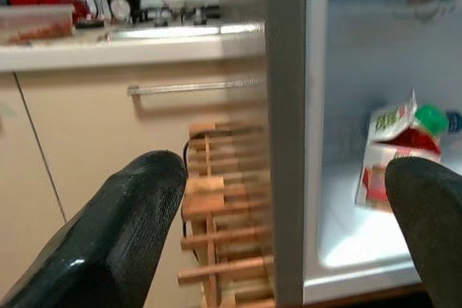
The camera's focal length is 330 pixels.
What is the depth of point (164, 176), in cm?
8.5
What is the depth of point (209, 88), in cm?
62.8
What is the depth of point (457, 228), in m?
0.07
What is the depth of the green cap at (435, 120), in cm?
29.2
